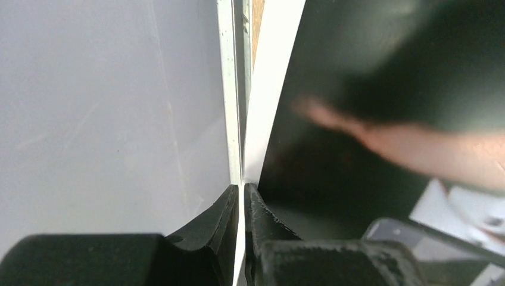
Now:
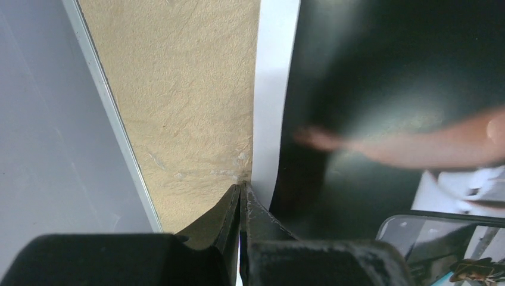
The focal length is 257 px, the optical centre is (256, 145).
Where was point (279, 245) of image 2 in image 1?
on the gripper
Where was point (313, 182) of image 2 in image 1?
moved
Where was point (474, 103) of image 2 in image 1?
out of view
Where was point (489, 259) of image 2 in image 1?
out of view
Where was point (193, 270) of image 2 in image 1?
on the gripper
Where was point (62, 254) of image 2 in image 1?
on the gripper
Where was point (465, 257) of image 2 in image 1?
out of view
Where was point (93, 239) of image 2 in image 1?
on the gripper
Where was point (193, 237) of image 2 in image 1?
on the gripper
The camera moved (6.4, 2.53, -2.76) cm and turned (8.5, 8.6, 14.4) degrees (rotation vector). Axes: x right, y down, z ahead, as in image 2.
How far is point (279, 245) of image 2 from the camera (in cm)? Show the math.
Match in image 1: it moves with the camera, so can't triangulate
Estimated depth ≈ 3.2 cm
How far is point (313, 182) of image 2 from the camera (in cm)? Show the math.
Match in image 1: it moved, so can't triangulate
Estimated depth ≈ 13.1 cm
